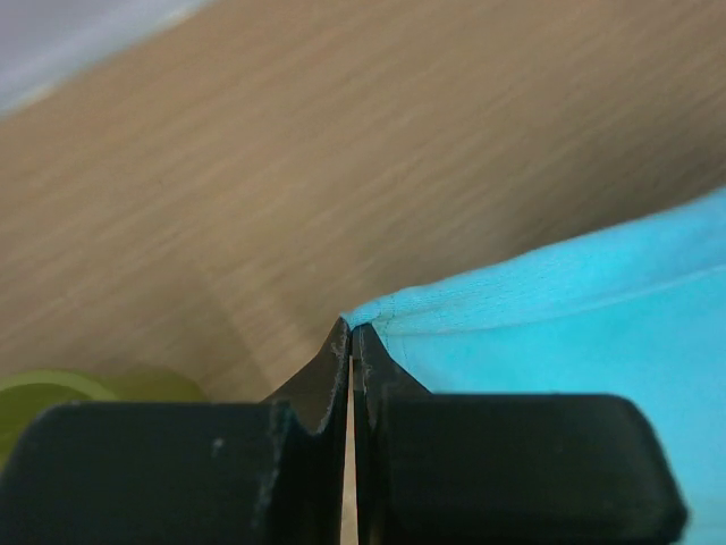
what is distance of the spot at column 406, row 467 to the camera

3.5 cm

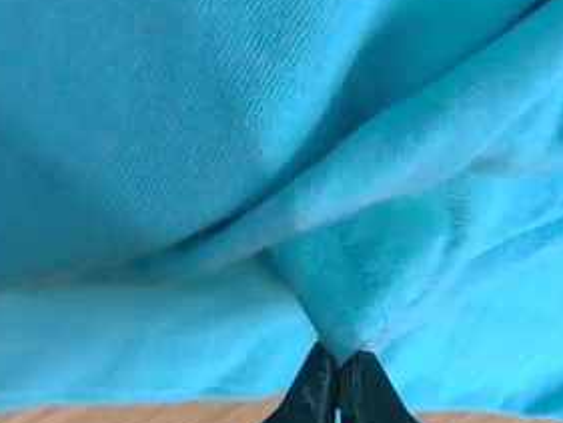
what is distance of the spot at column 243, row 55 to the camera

11.9 cm

